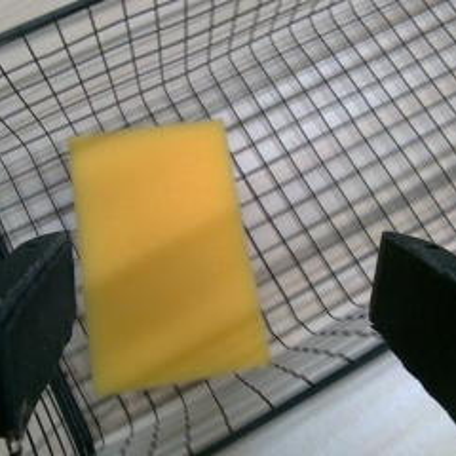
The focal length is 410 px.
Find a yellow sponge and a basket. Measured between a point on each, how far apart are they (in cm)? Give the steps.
Yellow sponge: at (175, 322), depth: about 16.1 cm
Basket: at (401, 107), depth: about 21.9 cm
Difference across the image: about 15.6 cm
Depth difference = 21.9 - 16.1 = 5.8 cm
Total distance = sqrt(difference across the image^2 + depth difference^2) = sqrt(15.6^2 + 5.8^2) = 16.6 cm
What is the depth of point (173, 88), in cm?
21.9
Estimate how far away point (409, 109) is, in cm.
21.9
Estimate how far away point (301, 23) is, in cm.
22.8
